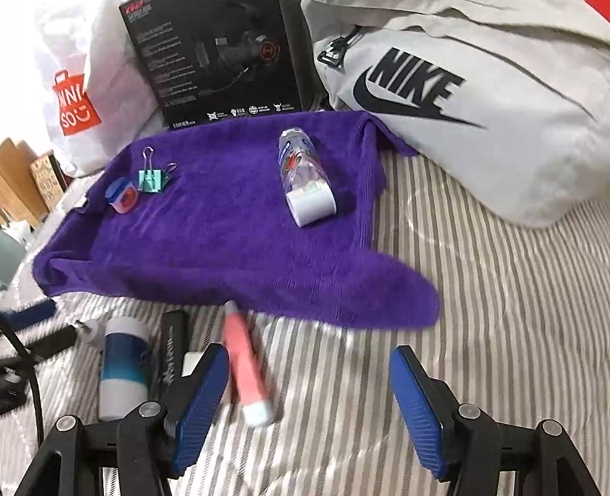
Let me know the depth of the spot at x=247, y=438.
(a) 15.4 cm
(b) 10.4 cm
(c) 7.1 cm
(a)
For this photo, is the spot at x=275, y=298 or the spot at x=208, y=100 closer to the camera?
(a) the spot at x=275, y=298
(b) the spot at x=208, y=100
(a)
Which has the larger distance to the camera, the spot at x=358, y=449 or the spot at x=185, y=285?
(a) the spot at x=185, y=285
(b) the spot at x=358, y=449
(a)
